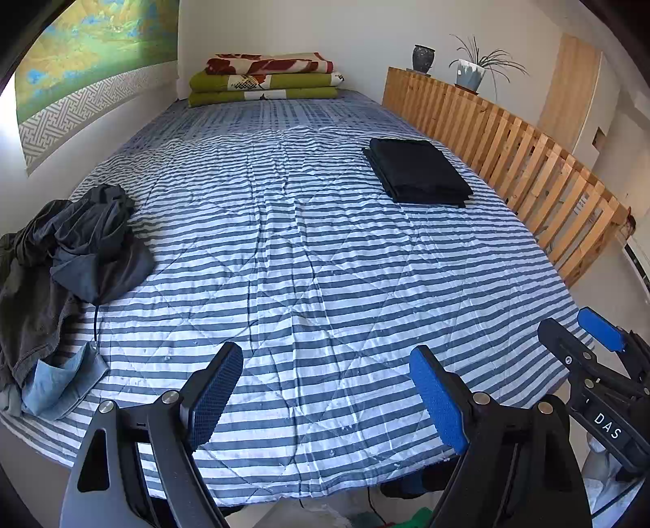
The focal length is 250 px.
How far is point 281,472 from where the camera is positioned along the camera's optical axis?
0.197m

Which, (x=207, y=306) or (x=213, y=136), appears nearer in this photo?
(x=207, y=306)

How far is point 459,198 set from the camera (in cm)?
51.5

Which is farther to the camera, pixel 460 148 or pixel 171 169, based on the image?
pixel 460 148

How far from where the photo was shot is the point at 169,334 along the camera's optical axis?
0.279 metres

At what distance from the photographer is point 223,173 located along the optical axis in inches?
20.75

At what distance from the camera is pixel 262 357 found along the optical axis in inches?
10.95

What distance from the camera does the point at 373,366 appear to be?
0.285m

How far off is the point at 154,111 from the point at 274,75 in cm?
74.6

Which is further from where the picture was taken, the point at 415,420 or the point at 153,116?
the point at 153,116

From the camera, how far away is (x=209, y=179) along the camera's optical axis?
0.510 m

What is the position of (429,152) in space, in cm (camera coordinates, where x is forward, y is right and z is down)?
(58.4, 28.3, -33.9)

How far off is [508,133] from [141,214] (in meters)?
1.030

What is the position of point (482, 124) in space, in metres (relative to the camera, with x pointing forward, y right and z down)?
(0.623, 0.541, -0.526)

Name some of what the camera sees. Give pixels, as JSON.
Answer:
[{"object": "crumpled clothes", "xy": [69, 260]}]

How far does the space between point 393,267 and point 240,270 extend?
0.774 ft

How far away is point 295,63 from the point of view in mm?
1005

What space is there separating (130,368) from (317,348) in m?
0.256
